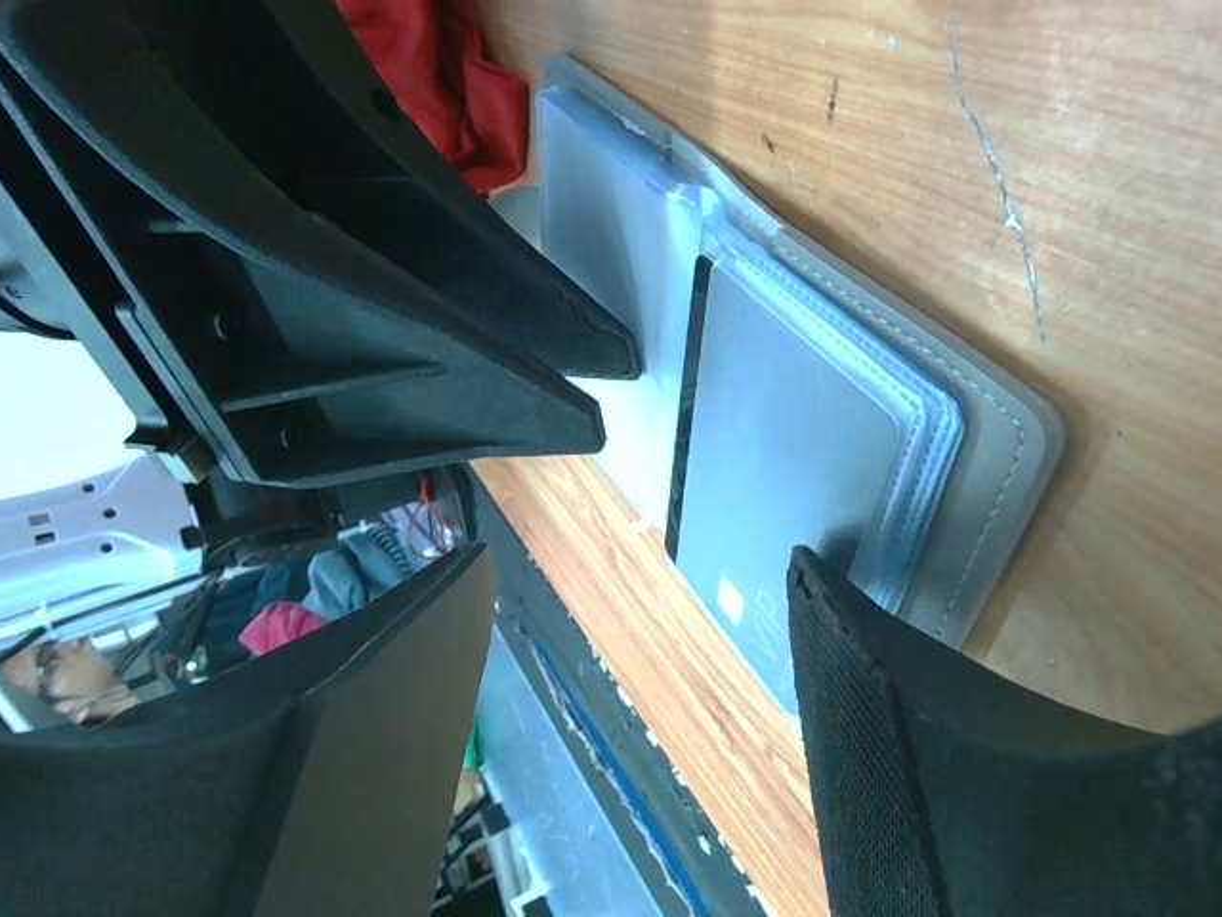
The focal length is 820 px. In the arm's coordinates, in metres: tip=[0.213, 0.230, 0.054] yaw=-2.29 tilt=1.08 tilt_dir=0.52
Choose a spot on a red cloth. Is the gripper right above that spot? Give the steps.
Red cloth: at (461, 96)
Where the gripper would land: (767, 513)
Gap right in the picture ≈ -0.163 m
Gap up in the picture ≈ 0.053 m
Picture right, in the arm's axes = (cos(yaw), sin(yaw)) = (cos(-2.29), sin(-2.29)) = (-0.659, -0.752)
Picture up, in the arm's axes = (-sin(yaw), cos(yaw)) = (0.752, -0.659)
Move = gap right * picture right + gap up * picture up = -0.163 * (-0.659, -0.752) + 0.053 * (0.752, -0.659) = (0.147, 0.088) m
Goal = tip + move = (0.213, 0.230) + (0.147, 0.088) = (0.360, 0.318) m
Distance to move = sqrt(0.147^2 + 0.088^2) = 0.171 m
Lined up (within 0.02 m)? 0.171 >= 0.02, so no
